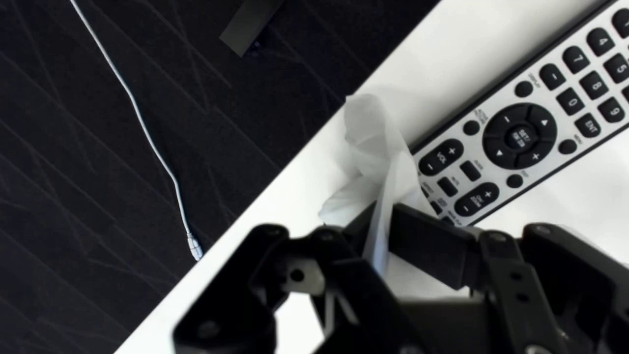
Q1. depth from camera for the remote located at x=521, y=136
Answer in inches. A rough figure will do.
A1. 6 in.

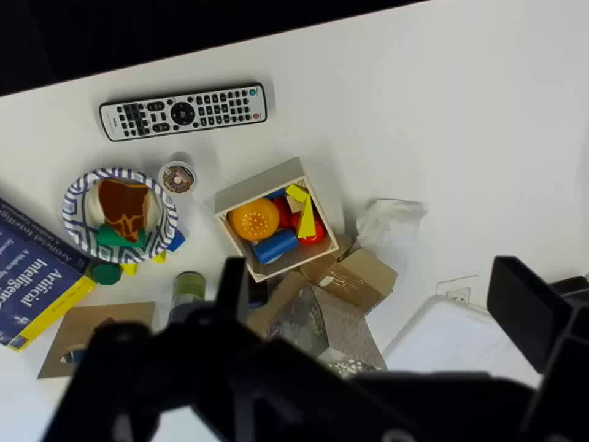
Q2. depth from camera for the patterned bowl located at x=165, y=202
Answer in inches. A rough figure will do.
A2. 24 in.

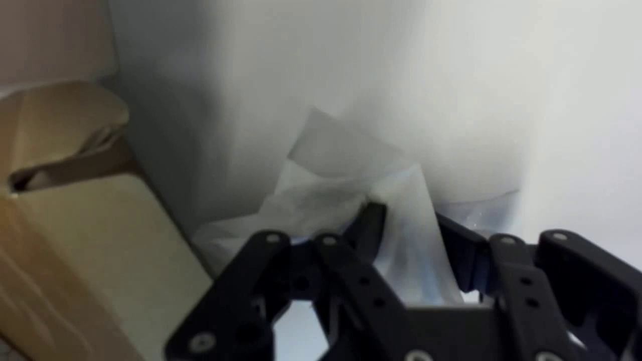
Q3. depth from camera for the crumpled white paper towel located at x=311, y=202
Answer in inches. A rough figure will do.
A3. 6 in.

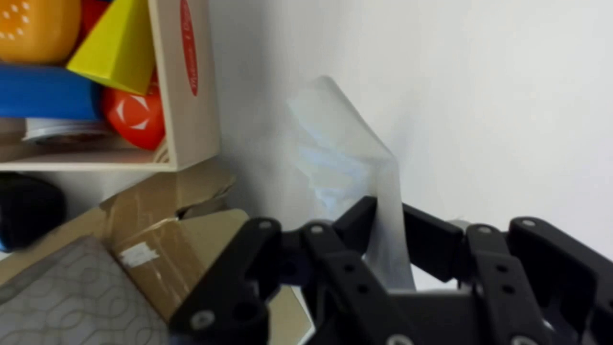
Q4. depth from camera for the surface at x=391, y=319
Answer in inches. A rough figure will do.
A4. 3 in.

